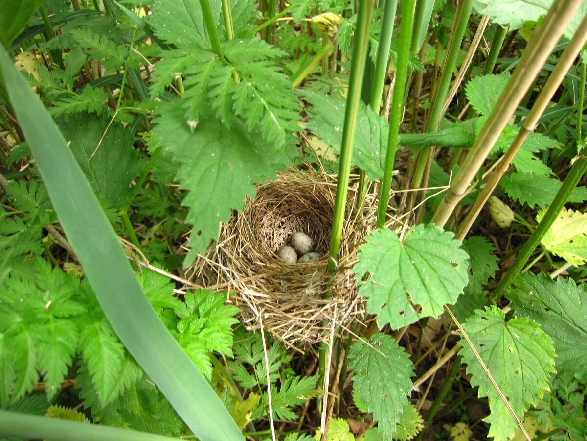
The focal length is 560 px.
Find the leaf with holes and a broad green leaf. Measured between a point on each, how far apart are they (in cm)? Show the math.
Leaf with holes: pixel (410, 273), depth ≈ 37.2 cm
Broad green leaf: pixel (214, 167), depth ≈ 34.2 cm
Difference across the image ≈ 14.3 cm
Depth difference = 37.2 - 34.2 = 3.0 cm
Total distance = √(difference across the image² + depth difference²) = √(14.3² + 3.0²) = 14.6 cm
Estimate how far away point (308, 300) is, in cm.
44.7
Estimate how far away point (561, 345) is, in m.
0.47
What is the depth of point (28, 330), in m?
0.30
